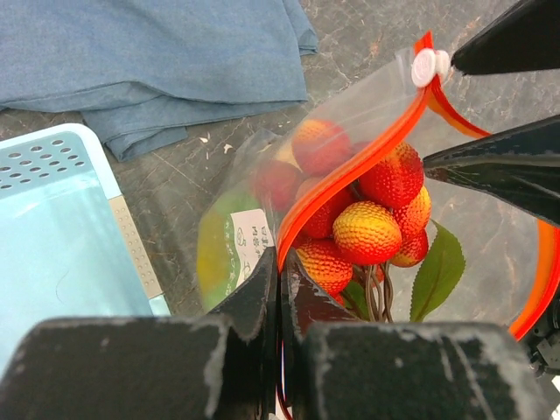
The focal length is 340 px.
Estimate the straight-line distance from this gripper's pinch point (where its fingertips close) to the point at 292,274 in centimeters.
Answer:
4.0

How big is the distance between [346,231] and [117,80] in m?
0.248

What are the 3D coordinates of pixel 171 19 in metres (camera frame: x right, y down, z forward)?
(-0.115, -0.192, 0.343)

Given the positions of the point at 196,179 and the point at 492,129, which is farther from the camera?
the point at 492,129

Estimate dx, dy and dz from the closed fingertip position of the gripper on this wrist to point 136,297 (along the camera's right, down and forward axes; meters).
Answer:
(-0.136, 0.063, 0.165)

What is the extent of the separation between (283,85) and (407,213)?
0.246 metres

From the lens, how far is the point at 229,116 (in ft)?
1.183

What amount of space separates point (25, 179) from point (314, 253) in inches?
10.47

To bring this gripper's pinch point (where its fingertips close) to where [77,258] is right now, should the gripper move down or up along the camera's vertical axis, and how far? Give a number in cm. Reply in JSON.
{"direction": "down", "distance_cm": 2.6}

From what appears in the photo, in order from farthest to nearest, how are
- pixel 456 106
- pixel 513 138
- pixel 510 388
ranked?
pixel 456 106
pixel 513 138
pixel 510 388

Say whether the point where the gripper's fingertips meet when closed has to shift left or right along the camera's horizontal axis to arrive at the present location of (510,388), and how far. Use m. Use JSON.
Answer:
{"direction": "right", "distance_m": 0.022}

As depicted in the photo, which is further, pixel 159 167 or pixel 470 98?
pixel 470 98

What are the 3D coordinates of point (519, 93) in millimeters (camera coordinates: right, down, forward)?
(327, -162, 471)

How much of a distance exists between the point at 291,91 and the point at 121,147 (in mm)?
183

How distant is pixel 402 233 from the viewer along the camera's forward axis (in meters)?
0.179

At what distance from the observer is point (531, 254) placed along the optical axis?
431 millimetres

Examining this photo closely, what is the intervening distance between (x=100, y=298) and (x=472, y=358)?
0.339 metres

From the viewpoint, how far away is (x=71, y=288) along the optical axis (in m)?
0.303

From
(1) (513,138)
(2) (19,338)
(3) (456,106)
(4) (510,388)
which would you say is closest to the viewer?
(4) (510,388)

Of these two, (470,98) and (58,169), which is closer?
(58,169)

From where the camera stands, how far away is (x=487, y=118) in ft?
1.479

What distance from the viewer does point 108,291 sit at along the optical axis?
31.0 centimetres

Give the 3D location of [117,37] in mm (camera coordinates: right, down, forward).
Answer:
(-157, -161, 317)

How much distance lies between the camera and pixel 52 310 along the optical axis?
0.973ft

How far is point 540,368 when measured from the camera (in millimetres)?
400

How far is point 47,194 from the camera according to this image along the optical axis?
12.23 inches

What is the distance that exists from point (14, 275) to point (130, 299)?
0.099 meters
